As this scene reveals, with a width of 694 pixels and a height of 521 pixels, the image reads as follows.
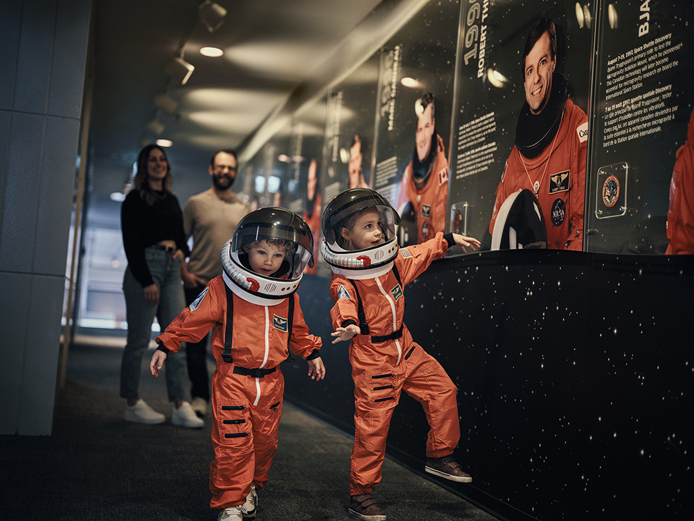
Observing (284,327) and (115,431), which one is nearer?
(284,327)

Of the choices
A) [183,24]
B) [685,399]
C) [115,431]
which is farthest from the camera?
[183,24]

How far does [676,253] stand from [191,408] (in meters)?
2.83

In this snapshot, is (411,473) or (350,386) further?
(350,386)

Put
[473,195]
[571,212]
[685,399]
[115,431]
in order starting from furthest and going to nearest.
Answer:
[115,431] > [473,195] > [571,212] > [685,399]

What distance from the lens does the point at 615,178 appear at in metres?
1.83

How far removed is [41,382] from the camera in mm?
3030

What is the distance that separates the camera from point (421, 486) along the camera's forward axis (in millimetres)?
2637

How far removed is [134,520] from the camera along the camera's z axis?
1934 mm

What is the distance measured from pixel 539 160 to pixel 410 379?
37.3 inches

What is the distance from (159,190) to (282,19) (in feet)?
5.03

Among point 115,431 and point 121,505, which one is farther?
point 115,431

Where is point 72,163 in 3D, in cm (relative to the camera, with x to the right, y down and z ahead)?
(-142, -50, 315)

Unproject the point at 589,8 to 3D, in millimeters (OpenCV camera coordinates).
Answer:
(791, -824, 1990)

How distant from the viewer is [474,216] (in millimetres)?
2606

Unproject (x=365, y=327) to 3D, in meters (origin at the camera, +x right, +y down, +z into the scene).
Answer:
(0.07, 0.25, 2.30)

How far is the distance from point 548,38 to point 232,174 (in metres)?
2.22

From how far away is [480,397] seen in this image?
247cm

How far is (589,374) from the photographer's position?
6.25 feet

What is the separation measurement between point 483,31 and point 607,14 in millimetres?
808

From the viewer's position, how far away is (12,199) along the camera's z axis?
3.04m

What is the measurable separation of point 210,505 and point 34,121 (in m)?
2.20

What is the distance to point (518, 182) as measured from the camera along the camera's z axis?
2.30m
